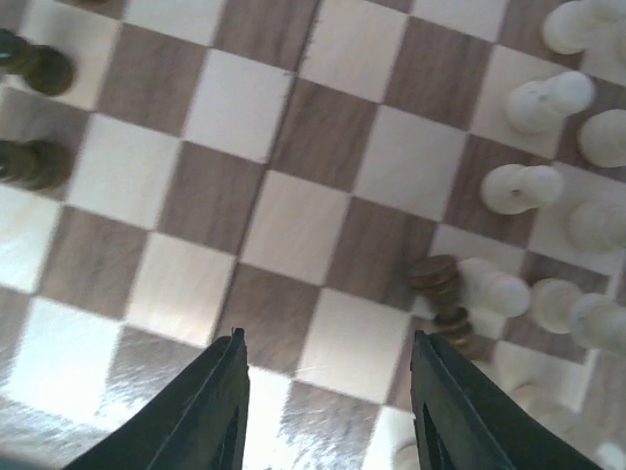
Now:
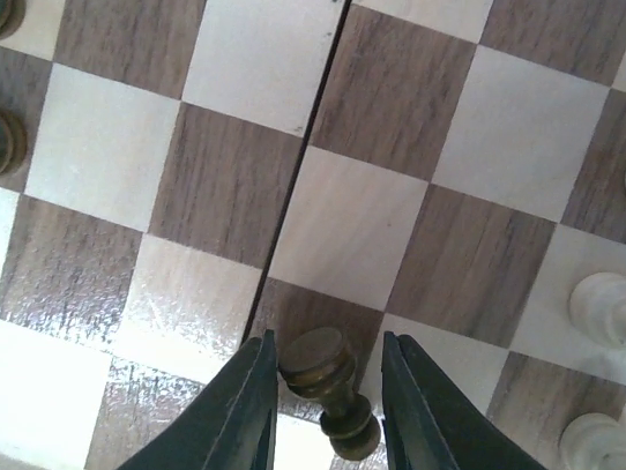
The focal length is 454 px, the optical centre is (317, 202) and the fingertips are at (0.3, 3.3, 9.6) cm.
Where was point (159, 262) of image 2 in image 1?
[161, 252]
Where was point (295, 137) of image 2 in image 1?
[259, 164]
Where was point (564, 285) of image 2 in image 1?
[446, 266]
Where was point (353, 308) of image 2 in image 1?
[301, 284]
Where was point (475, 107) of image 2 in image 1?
[380, 145]
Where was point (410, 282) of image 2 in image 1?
[340, 265]
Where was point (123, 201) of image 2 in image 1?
[136, 208]
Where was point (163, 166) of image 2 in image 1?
[167, 184]
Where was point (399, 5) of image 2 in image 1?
[328, 78]
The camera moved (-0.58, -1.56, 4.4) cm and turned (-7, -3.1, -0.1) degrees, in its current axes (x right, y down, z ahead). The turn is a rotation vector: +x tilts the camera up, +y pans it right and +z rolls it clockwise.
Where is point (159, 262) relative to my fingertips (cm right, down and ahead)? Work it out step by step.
Same point in image 1: (161, 252)
Lens distortion: small
Corrected for the turn = (161, 252) rotated by (7, 3.1, 0.1) degrees = (189, 196)
Parallax in y = 196 - 262 = -66 px
Pixels from centre = 196 - 202 = -6 px
Depth = (focal length * move down - pixels from centre * move ahead) / parallax = (454 * (-1.56) - (-6) * 4.4) / (-66) = (-708.24 - (-26.4)) / (-66) = -681.84 / (-66) = 10.3 cm
Right of the camera = (x - centre x) * depth / focal length = (159 - 317) * 10.3 / 454 = -3.6 cm
Down from the camera = (y - centre y) * depth / focal length = (262 - 202) * 10.3 / 454 = 1.4 cm
Offset = (right, down, depth) - fingertips = (-3.6, 1.4, 10.3) - (0.3, 3.3, 9.6) = (-3.9, -1.9, 0.7) cm
Between the fingers? maybe
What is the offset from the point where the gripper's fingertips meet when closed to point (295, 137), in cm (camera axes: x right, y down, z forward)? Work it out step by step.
Same point in image 1: (259, 164)
Lens distortion: small
Corrected for the turn = (259, 164) rotated by (7, 3.1, 0.1) degrees = (283, 108)
Parallax in y = 108 - 137 = -29 px
Pixels from centre = 108 - 202 = -94 px
Depth = (focal length * move down - pixels from centre * move ahead) / parallax = (454 * (-1.56) - (-94) * 4.4) / (-29) = (-708.24 - (-413.6)) / (-29) = -294.64 / (-29) = 10.2 cm
Right of the camera = (x - centre x) * depth / focal length = (295 - 317) * 10.2 / 454 = -0.5 cm
Down from the camera = (y - centre y) * depth / focal length = (137 - 202) * 10.2 / 454 = -1.5 cm
Offset = (right, down, depth) - fingertips = (-0.5, -1.5, 10.2) - (0.3, 3.3, 9.6) = (-0.8, -4.8, 0.6) cm
Between the fingers? no
